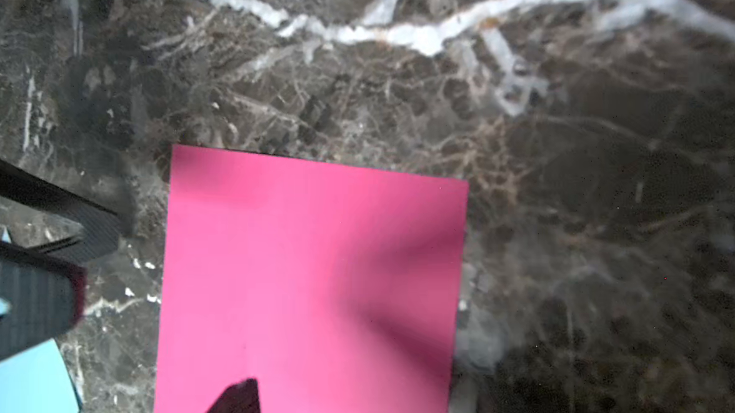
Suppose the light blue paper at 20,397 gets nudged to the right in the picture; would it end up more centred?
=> yes
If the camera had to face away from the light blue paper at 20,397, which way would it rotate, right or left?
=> right
